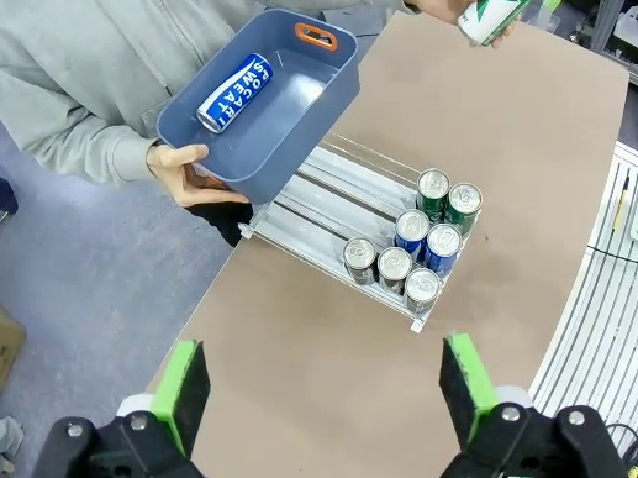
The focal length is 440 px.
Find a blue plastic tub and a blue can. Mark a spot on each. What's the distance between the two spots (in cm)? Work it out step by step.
Blue plastic tub: at (247, 155), depth ≈ 65.5 cm
Blue can: at (217, 111), depth ≈ 63.5 cm
Offset in the image plane ≈ 7.6 cm
Depth offset = 65.5 - 63.5 = 2.0 cm
Straight-line distance = √(offset in the image plane² + depth offset²) = √(7.6² + 2.0²) = 7.9 cm
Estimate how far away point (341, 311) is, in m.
0.76
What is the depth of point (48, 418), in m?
1.59
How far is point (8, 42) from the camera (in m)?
0.48
